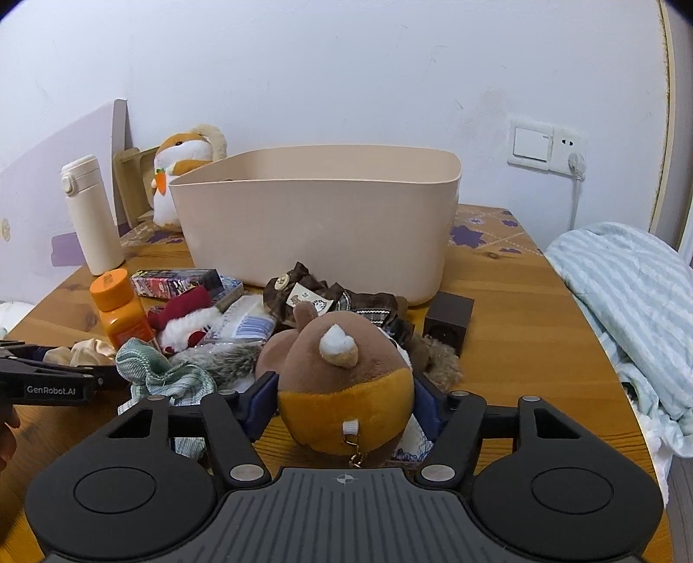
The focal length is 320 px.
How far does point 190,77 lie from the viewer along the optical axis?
0.473m

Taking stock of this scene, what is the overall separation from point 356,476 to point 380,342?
0.204 feet

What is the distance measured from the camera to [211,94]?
1.620 feet

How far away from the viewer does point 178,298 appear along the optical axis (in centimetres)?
22.2

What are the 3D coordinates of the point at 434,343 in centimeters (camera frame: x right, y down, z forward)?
(6.4, 2.9, 22.6)

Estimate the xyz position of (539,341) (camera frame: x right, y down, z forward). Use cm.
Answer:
(17.0, 3.4, 24.6)

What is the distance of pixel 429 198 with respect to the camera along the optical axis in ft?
0.675

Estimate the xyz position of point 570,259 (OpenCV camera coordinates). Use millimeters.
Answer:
(315, -62, 370)

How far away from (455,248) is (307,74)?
0.395 metres

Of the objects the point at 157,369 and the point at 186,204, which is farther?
the point at 186,204

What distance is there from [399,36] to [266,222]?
1.457 ft

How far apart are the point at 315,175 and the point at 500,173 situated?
0.344 metres

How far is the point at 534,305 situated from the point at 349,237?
0.203 meters

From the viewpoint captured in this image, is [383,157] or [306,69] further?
[306,69]

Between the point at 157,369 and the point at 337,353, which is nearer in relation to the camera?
the point at 337,353

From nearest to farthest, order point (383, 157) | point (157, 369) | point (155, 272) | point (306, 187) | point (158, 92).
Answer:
point (157, 369) → point (306, 187) → point (155, 272) → point (383, 157) → point (158, 92)

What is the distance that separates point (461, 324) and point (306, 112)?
0.477 metres

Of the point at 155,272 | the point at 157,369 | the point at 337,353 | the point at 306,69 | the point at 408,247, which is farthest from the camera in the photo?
the point at 306,69

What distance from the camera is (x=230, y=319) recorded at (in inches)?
9.01

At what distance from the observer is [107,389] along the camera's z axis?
201 millimetres

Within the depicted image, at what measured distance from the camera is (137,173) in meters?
0.569

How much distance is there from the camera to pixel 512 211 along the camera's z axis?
0.540 meters

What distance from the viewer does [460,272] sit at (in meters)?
0.347
